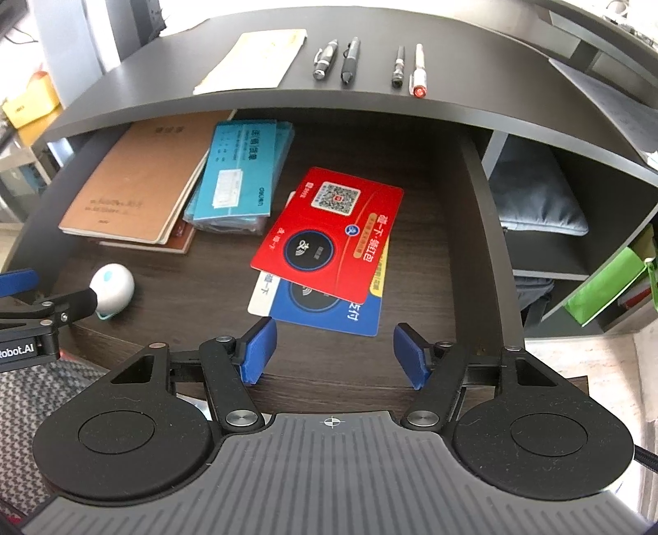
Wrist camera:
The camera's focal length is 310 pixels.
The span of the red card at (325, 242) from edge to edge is 12.9 cm.
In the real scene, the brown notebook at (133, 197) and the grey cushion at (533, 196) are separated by 67.5 cm, point to point.
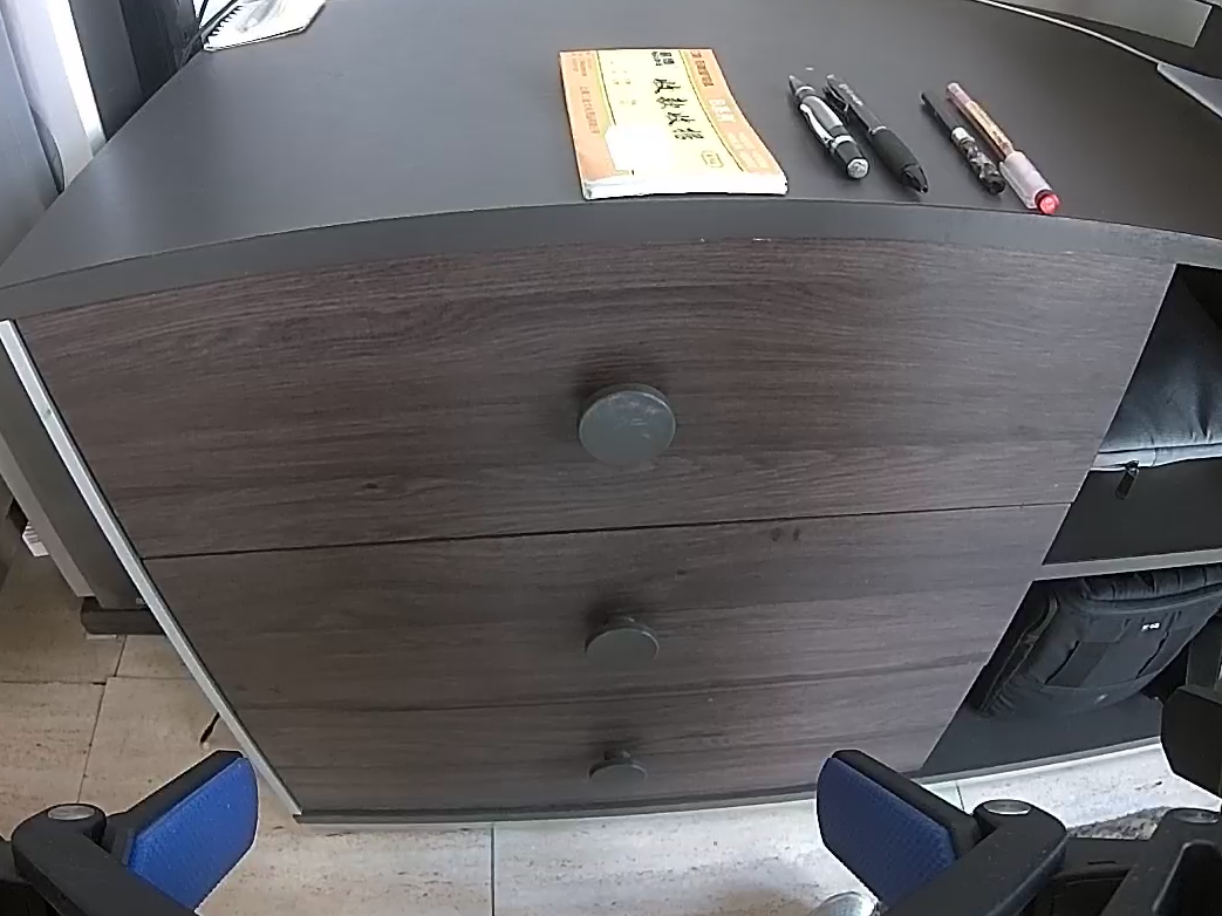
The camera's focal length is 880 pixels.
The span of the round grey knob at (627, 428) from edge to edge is 4.9 cm.
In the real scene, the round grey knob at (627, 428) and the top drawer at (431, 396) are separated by 10.2 cm, point to point.
